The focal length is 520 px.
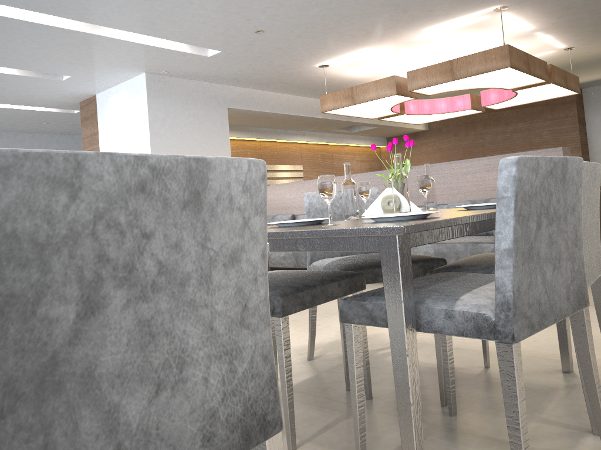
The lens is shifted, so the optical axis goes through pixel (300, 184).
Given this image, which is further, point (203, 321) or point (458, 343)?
point (458, 343)

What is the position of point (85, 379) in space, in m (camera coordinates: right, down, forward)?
(-0.21, 0.19, 0.50)

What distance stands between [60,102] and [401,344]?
748 centimetres

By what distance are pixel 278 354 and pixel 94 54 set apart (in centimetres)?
491

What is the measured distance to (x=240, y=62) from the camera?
6227mm

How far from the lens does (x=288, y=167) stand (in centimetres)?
985

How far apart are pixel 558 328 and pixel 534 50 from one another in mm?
5759

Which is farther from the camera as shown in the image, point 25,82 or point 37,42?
point 25,82

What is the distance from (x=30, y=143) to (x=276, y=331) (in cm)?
955

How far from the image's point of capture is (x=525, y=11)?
5270 mm

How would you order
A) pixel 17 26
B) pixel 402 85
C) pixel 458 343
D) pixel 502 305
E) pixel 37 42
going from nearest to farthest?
pixel 502 305 → pixel 458 343 → pixel 17 26 → pixel 37 42 → pixel 402 85

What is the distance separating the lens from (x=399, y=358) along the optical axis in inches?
44.7

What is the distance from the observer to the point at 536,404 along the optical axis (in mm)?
1667

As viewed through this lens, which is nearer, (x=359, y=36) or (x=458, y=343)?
(x=458, y=343)

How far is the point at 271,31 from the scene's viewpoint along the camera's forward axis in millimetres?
5242

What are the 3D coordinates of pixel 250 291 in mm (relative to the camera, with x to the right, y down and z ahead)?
(-66, 141, 682)

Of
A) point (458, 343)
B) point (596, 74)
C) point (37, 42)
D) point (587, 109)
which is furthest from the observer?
point (587, 109)

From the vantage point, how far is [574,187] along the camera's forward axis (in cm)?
126

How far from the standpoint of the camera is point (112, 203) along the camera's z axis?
0.52 m

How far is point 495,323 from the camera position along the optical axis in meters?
1.07

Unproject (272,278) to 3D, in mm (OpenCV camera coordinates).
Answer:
(-93, 314, 1736)

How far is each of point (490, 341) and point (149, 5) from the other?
3.68 m

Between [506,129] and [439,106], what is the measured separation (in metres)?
3.38
